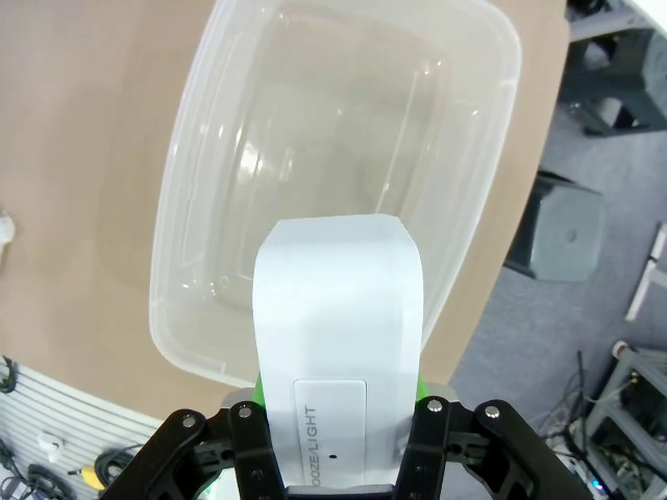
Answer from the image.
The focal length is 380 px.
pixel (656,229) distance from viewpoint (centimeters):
138.4
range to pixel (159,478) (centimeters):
7.9
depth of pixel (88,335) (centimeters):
38.0
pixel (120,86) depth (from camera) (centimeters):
30.0
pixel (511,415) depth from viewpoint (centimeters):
9.7
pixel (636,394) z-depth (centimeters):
139.7
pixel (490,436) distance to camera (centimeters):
9.2
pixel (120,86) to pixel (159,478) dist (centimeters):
35.1
